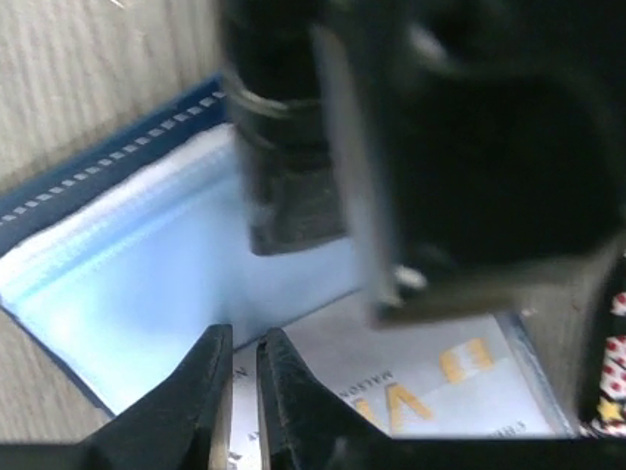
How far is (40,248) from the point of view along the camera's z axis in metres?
0.133

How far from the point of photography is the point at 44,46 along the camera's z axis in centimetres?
12.1

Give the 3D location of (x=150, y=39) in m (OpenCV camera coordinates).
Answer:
(-0.032, -0.038, 0.124)

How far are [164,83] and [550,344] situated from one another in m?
0.115

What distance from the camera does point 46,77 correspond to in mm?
124

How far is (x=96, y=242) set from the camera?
13.5 centimetres

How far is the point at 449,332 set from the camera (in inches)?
5.92

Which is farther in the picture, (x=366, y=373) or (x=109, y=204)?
(x=366, y=373)

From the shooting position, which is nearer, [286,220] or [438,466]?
[438,466]

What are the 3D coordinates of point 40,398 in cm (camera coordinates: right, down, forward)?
(-6.9, 4.2, 15.4)

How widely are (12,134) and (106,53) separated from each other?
0.026 meters

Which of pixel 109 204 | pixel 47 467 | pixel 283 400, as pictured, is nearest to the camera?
pixel 47 467

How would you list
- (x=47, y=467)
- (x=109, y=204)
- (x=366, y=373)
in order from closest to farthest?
(x=47, y=467), (x=109, y=204), (x=366, y=373)

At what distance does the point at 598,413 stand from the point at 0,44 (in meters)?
0.154

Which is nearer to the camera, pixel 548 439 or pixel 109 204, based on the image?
pixel 548 439

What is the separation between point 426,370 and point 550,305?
0.036m

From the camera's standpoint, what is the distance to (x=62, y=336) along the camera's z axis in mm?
143

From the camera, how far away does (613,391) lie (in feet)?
0.500

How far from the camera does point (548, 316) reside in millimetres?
164

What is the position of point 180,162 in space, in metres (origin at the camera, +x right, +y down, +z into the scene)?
(-0.028, -0.015, 0.131)

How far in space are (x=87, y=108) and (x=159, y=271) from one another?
39 mm

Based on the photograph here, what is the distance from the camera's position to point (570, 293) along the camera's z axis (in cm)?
16.2

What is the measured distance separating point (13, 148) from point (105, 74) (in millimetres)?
25
